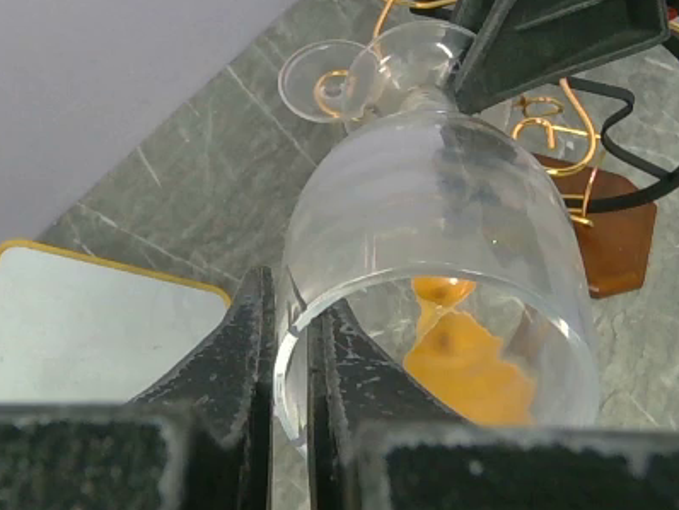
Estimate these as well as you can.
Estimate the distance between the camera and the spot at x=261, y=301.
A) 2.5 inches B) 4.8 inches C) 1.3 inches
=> B
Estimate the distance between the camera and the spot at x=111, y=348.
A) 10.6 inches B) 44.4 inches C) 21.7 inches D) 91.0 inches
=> C
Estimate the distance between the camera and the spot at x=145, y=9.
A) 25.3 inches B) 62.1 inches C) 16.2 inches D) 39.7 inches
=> A
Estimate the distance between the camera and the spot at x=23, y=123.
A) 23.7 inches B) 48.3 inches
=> A
